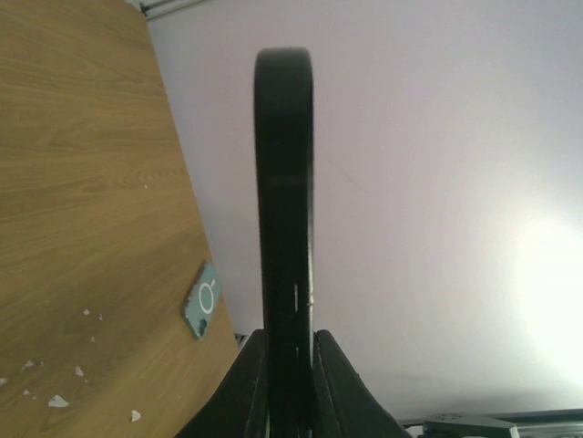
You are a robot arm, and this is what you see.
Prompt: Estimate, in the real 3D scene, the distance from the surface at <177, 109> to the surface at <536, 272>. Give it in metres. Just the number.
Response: 0.798

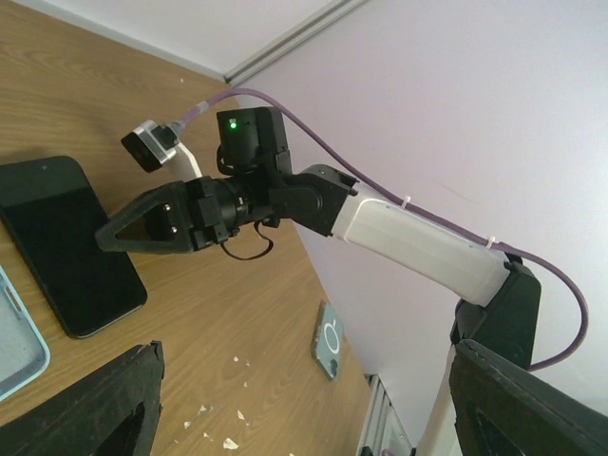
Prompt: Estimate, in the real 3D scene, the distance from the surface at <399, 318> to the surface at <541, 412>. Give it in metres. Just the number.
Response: 0.768

